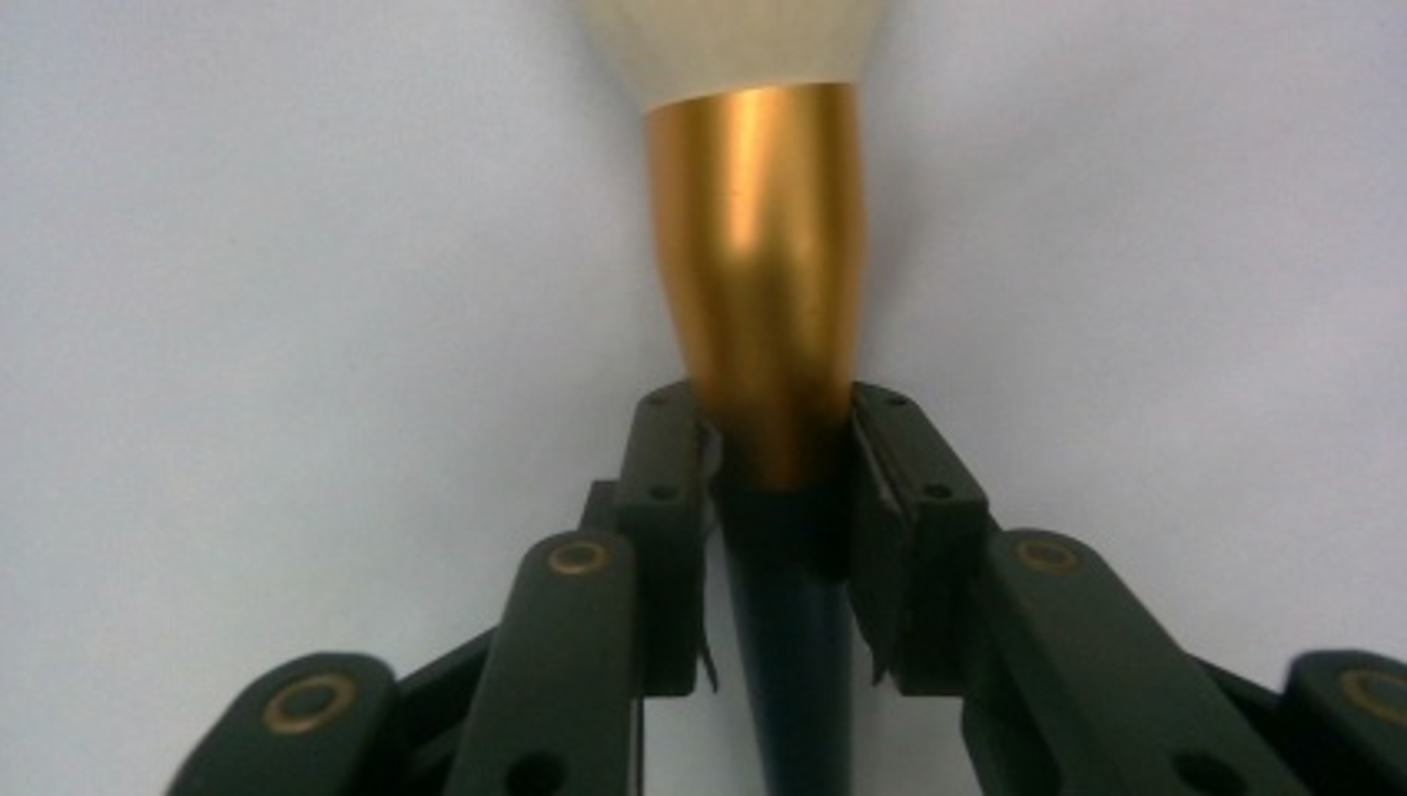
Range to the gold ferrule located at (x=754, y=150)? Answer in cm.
6.5 cm
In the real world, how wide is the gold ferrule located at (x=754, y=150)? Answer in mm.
20 mm
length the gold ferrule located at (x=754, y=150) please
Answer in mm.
39 mm
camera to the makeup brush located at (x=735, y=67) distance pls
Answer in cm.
6.3 cm
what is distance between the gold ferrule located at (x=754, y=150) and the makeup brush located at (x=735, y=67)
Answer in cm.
0.7 cm
